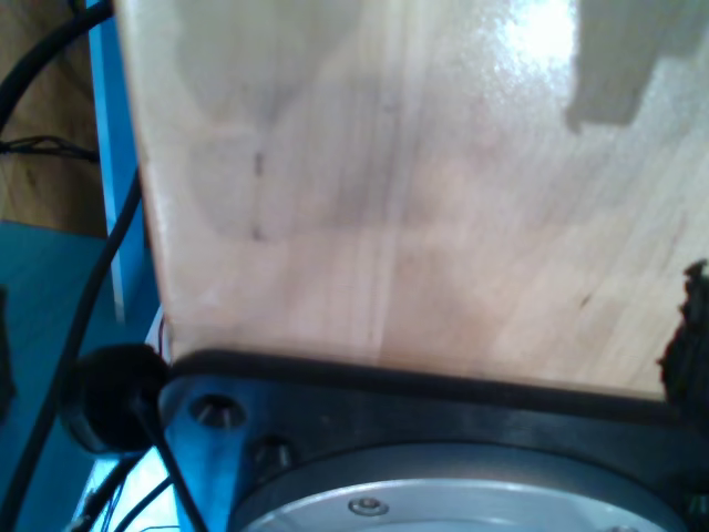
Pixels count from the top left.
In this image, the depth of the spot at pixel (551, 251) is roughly 4.5 in.
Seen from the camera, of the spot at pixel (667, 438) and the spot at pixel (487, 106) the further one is the spot at pixel (667, 438).
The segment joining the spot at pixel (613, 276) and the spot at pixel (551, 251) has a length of 0.5 in.
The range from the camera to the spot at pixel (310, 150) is 4.1 in.
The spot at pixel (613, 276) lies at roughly 4.6 in from the camera.
